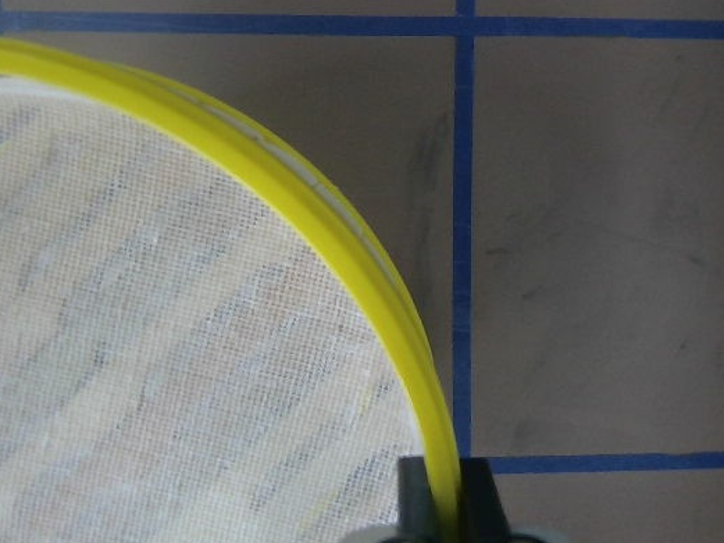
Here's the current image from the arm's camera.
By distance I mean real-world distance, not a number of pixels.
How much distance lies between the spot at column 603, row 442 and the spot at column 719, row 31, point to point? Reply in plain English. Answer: Roughly 23.3 centimeters.
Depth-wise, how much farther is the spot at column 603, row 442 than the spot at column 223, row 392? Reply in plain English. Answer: My estimate is 18.4 centimeters.
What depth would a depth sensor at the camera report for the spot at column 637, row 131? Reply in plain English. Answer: About 33.6 centimeters from the camera.
